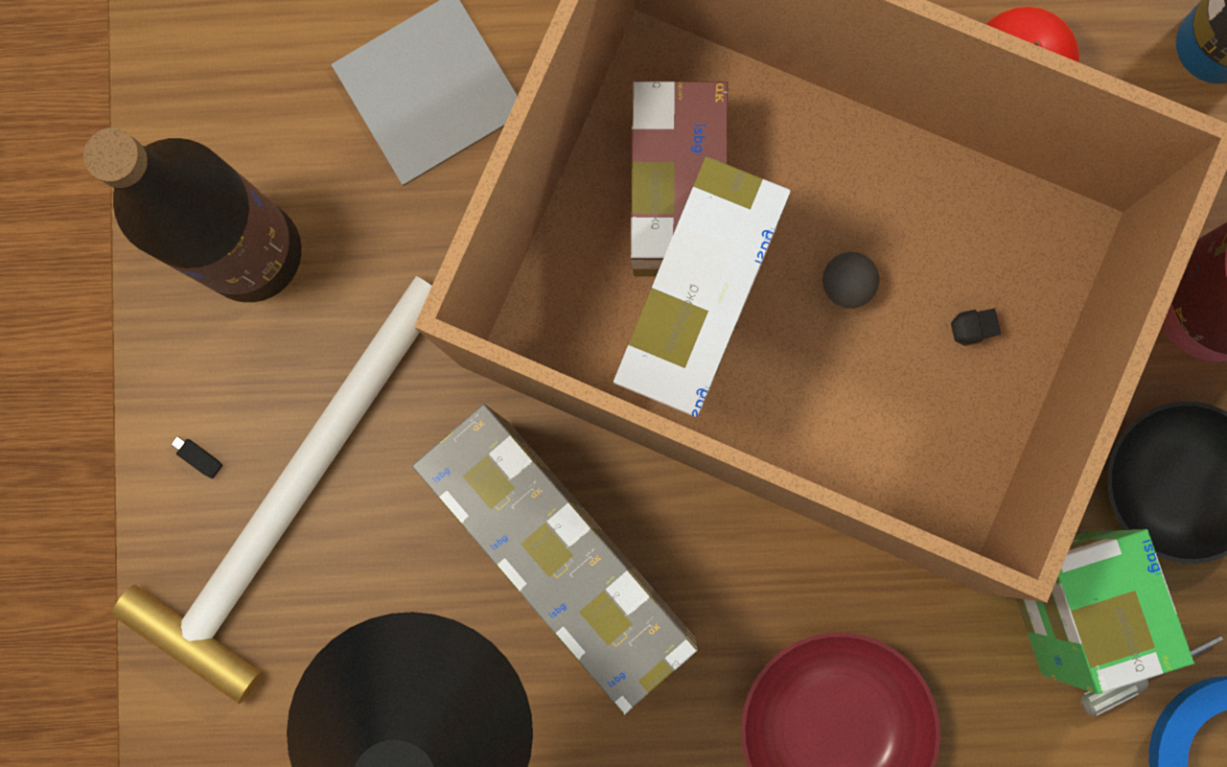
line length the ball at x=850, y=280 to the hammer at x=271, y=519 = 43.8 centimetres
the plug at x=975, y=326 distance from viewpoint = 117.0 centimetres
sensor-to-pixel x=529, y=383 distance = 103.4 centimetres
